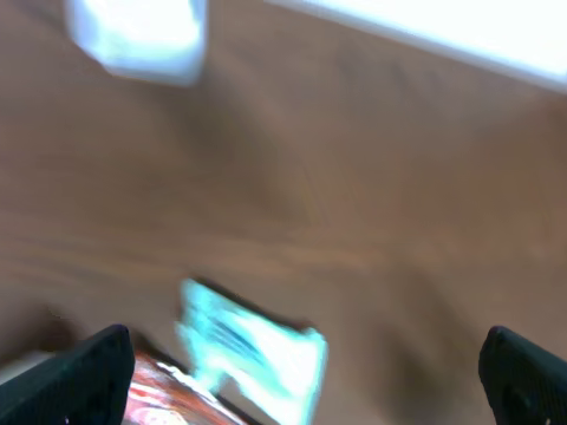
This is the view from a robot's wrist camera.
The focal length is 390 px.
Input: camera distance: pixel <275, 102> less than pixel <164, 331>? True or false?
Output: false
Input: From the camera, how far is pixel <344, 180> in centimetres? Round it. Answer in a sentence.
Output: It's 43 centimetres away.
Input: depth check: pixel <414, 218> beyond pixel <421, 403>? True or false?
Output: true
